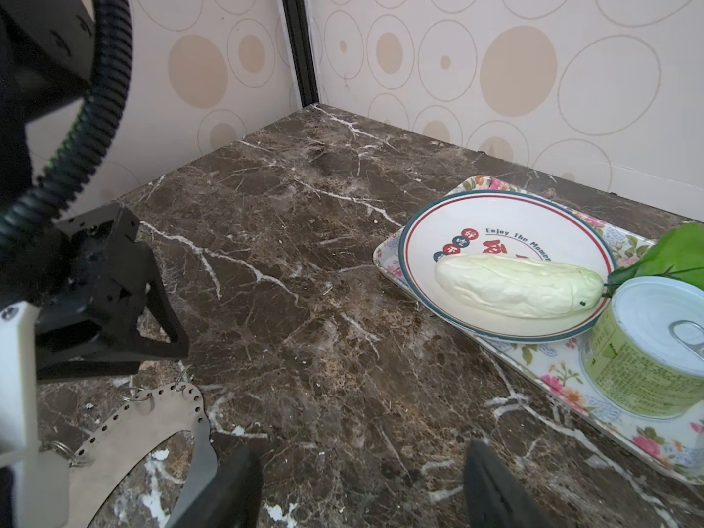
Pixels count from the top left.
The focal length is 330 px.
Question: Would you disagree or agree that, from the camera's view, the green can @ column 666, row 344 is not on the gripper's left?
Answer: Agree.

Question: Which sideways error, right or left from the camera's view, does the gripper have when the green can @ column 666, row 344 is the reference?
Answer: Left.

